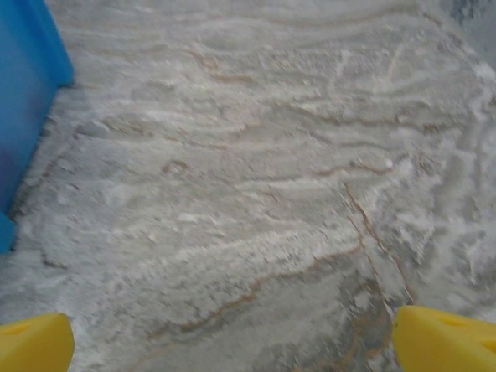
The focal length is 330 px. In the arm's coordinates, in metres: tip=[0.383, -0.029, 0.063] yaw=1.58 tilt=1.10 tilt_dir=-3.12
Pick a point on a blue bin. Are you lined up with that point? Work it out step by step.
Blue bin: pixel (1, 110)
Where the gripper would land if it went straight down: (236, 361)
Gap right in the image ≈ -0.114 m
Gap up in the image ≈ 0.107 m
Image right, in the arm's axes = (cos(yaw), sin(yaw)) = (cos(1.58), sin(1.58)) = (-0.009, 1.000)
Image up, in the arm's axes = (-sin(yaw), cos(yaw)) = (-1.000, -0.009)
Move = gap right · image right + gap up · image up = -0.114 · (-0.009, 1.000) + 0.107 · (-1.000, -0.009) = (-0.106, -0.115) m
New position = tip + move = (0.383, -0.029) + (-0.106, -0.115) = (0.277, -0.144) m
Length of the move = √((-0.106)² + (-0.115)²) = 0.156 m
Lined up (within 0.02 m)? 0.156 ≥ 0.02, so no
